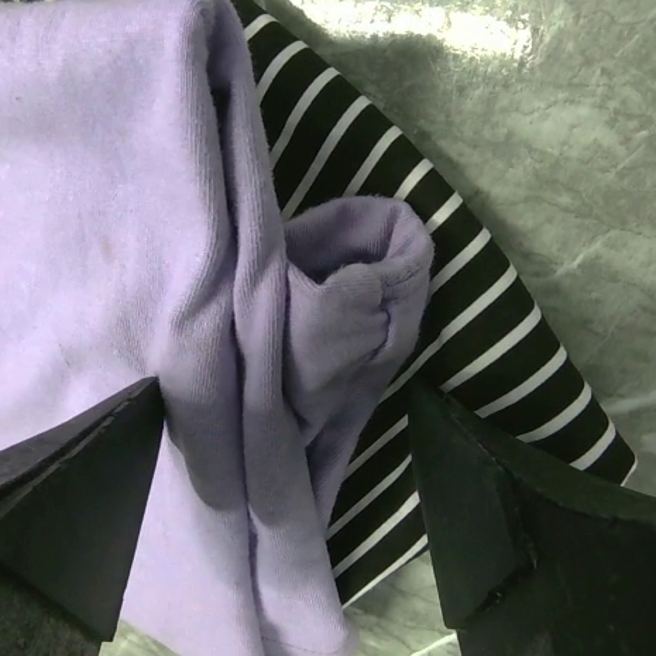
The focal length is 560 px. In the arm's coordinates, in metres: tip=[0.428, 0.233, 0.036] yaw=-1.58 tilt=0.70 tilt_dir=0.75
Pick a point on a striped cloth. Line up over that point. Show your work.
Striped cloth: at (487, 350)
Spot straight below the gripper: (283, 391)
Gap right in the image ~ 0.050 m
Gap up in the image ~ 0.023 m
Image right, in the arm's axes = (cos(yaw), sin(yaw)) = (cos(-1.58), sin(-1.58)) = (-0.009, -1.000)
Image up, in the arm's axes = (-sin(yaw), cos(yaw)) = (1.000, -0.009)
Move = gap right * image right + gap up * image up = 0.050 * (-0.009, -1.000) + 0.023 * (1.000, -0.009) = (0.023, -0.050) m
Goal = tip + move = (0.428, 0.233) + (0.023, -0.050) = (0.451, 0.183) m
Distance to move = sqrt(0.023**2 + (-0.050)**2) = 0.055 m
Lined up already (within 0.02 m)? 0.055 >= 0.02, so no
